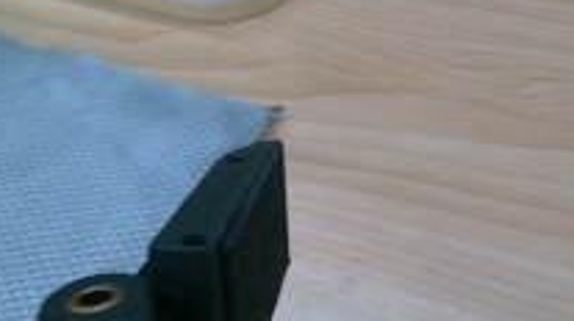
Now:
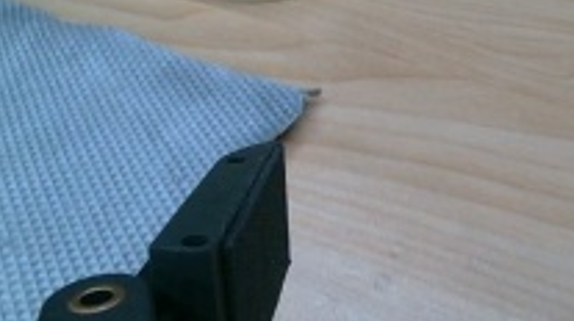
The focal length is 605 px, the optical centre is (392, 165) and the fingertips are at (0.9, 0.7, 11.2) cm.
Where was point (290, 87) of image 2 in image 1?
[254, 104]
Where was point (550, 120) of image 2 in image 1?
[501, 128]
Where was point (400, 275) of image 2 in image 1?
[364, 278]
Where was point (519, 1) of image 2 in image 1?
[470, 16]
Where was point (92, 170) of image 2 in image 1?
[63, 190]
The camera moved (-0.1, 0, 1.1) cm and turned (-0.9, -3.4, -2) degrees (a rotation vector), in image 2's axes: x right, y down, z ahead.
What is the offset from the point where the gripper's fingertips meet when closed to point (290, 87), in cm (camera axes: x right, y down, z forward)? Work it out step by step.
Same point in image 1: (254, 104)
Lens distortion: small
With the camera's turn undone = (254, 104) rotated by (0.9, 3.4, 2) degrees = (293, 91)
Parallax in y = 91 - 87 = 4 px, too small to triangulate
Estimated depth ≈ 20.1 cm
Right of the camera = (x - centre x) × depth / focal length = (290 - 392) × 20.1 / 605 = -3.4 cm
Down from the camera = (y - centre y) × depth / focal length = (87 - 165) × 20.1 / 605 = -2.6 cm
Offset = (right, down, depth) - fingertips = (-3.4, -2.6, 20.1) - (0.9, 0.7, 11.2) = (-4.3, -3.3, 8.9) cm
Would the fingertips close on that exact spot? no
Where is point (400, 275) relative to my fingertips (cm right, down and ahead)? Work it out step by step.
Same point in image 1: (364, 278)
Lens distortion: small
With the camera's turn undone = (364, 278) rotated by (0.9, 3.4, 2) degrees = (396, 268)
Parallax in y = 268 - 275 = -7 px, too small to triangulate
Estimated depth ≈ 15.6 cm
Right of the camera = (x - centre x) × depth / focal length = (400 - 392) × 15.6 / 605 = 0.2 cm
Down from the camera = (y - centre y) × depth / focal length = (275 - 165) × 15.6 / 605 = 2.8 cm
Offset = (right, down, depth) - fingertips = (0.2, 2.8, 15.6) - (0.9, 0.7, 11.2) = (-0.7, 2.1, 4.4) cm
Would the fingertips close on that exact spot? no
